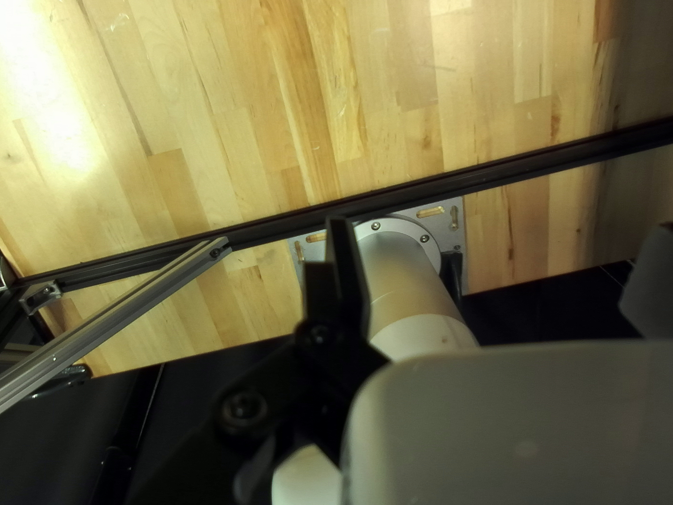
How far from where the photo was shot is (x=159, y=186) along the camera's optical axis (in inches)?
18.74

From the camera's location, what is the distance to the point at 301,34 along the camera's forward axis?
427mm

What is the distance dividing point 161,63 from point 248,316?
0.29 meters

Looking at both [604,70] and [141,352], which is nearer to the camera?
[604,70]

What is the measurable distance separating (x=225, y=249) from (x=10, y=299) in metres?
0.22

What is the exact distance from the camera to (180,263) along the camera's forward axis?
0.46m

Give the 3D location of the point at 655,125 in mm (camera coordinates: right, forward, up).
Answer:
(307, 513, 124)

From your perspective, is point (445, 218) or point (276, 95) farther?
point (445, 218)

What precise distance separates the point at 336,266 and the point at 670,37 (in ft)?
1.66

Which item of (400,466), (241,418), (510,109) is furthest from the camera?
(510,109)

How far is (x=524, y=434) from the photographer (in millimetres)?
68

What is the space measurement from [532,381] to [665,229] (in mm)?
95

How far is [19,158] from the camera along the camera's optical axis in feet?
1.45

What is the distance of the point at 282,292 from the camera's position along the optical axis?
557 millimetres

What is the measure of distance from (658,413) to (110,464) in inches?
33.45

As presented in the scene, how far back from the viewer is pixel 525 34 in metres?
0.46

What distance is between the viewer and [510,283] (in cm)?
58.6

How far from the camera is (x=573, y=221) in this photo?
555 millimetres

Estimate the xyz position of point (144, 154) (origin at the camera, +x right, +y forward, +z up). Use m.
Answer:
(-0.184, 0.458, 0.094)

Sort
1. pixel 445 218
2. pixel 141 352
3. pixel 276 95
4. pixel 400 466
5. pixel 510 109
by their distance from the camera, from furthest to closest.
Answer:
1. pixel 141 352
2. pixel 445 218
3. pixel 510 109
4. pixel 276 95
5. pixel 400 466

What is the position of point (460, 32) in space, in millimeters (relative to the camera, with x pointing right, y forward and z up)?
(107, 446, 193)

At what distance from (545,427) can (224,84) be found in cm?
42.8

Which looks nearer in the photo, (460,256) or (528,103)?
(528,103)
